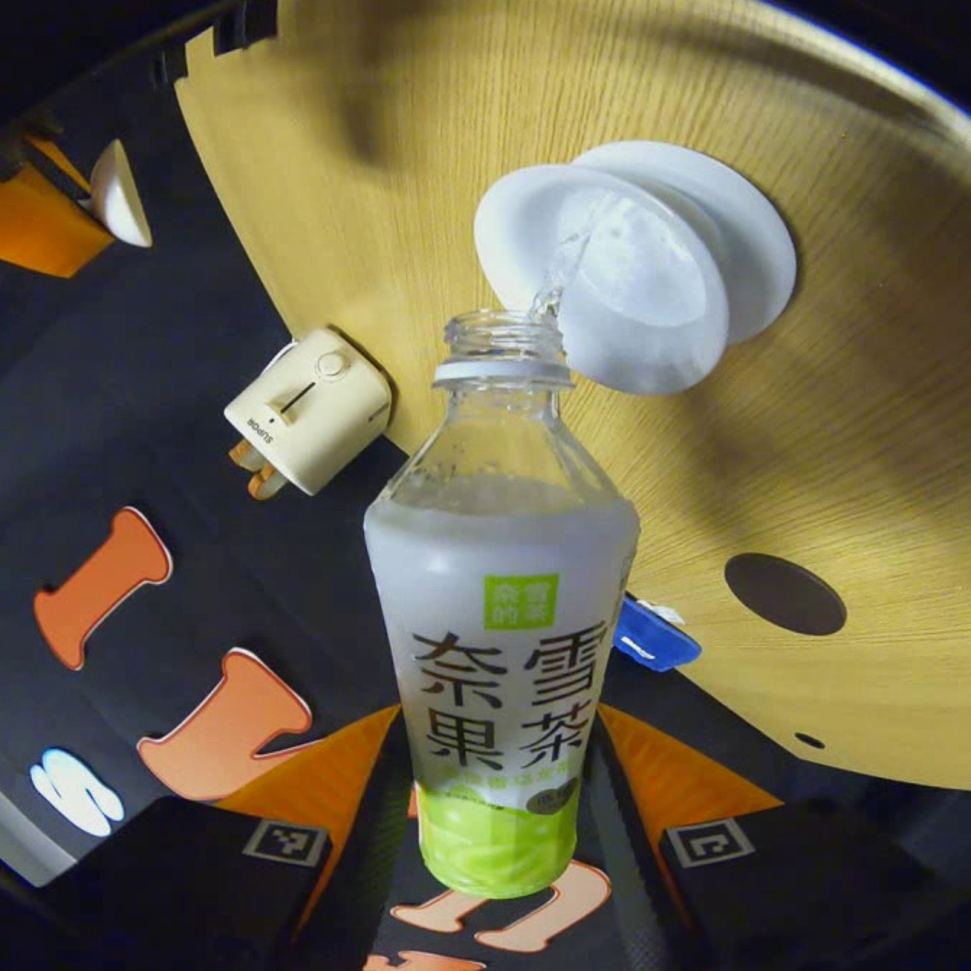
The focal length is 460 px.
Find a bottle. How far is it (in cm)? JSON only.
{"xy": [499, 515], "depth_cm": 8.0}
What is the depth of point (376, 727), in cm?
11.8
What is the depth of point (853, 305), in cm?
10.8
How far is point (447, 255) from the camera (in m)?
0.245
